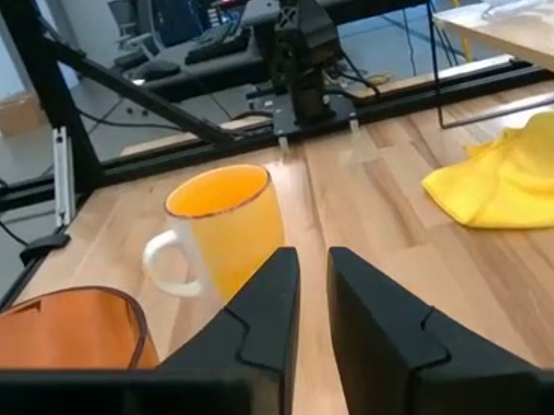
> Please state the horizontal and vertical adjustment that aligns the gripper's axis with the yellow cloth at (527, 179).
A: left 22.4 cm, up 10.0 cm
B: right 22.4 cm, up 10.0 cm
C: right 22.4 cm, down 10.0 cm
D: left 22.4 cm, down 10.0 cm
C
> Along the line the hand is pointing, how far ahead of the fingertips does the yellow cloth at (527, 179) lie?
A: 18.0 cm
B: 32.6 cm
B
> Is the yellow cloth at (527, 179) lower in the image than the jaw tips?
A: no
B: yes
A
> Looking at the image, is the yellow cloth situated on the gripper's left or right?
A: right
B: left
A
